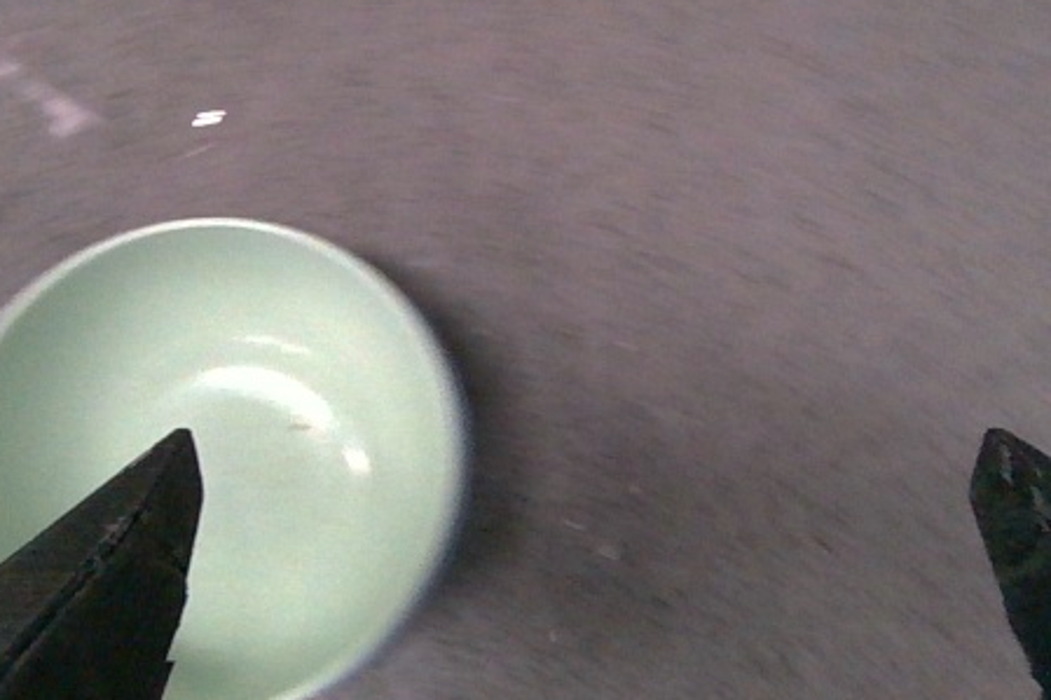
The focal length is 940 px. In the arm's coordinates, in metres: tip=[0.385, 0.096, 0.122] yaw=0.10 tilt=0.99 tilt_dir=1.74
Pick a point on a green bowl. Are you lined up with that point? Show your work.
Green bowl: at (246, 335)
Going straight down, the gripper lands at: (573, 615)
Gap right in the image ≈ -0.102 m
Gap up in the image ≈ 0.082 m
Image right, in the arm's axes = (cos(yaw), sin(yaw)) = (cos(0.10), sin(0.10)) = (0.995, 0.100)
Image up, in the arm's axes = (-sin(yaw), cos(yaw)) = (-0.100, 0.995)
Move = gap right * image right + gap up * image up = -0.102 * (0.995, 0.100) + 0.082 * (-0.100, 0.995) = (-0.110, 0.071) m
Goal = tip + move = (0.385, 0.096) + (-0.110, 0.071) = (0.275, 0.167) m
Distance to move = sqrt((-0.110)^2 + 0.071^2) = 0.131 m
Lined up (within 0.02 m)? 0.131 >= 0.02, so no
